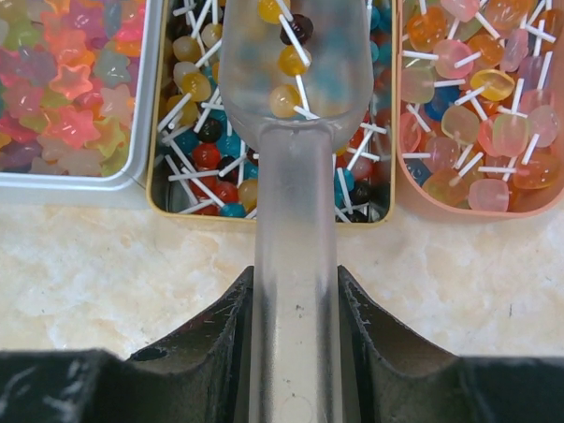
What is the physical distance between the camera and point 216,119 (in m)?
0.219

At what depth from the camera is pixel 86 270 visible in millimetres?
227

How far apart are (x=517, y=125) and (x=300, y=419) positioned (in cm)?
19.3

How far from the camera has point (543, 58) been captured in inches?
8.52

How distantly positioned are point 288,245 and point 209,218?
0.072 meters

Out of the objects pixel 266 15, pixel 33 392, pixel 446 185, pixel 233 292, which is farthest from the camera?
pixel 446 185

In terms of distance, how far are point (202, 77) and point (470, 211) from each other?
0.152 metres

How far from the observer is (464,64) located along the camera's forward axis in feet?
0.700

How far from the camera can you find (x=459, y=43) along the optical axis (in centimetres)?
21.7

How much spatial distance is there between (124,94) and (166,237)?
8.0cm

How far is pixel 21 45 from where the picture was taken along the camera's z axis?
22.0 centimetres

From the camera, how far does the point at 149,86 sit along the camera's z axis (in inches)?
7.43

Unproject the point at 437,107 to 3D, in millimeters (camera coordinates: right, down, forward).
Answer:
(87, -58, 221)

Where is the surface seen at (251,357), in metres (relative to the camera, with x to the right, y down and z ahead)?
(-0.007, 0.035, 0.097)

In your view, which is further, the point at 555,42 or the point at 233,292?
the point at 555,42

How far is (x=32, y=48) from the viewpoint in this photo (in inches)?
8.71

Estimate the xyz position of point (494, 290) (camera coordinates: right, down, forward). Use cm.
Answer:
(13.0, 4.8, 23.7)

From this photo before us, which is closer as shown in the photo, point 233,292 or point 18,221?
point 233,292

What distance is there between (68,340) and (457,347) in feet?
0.716

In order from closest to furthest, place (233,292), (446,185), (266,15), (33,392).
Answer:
(33,392)
(233,292)
(266,15)
(446,185)

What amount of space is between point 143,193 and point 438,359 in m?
0.168

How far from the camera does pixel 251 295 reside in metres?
0.114

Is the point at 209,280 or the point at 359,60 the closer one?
the point at 359,60
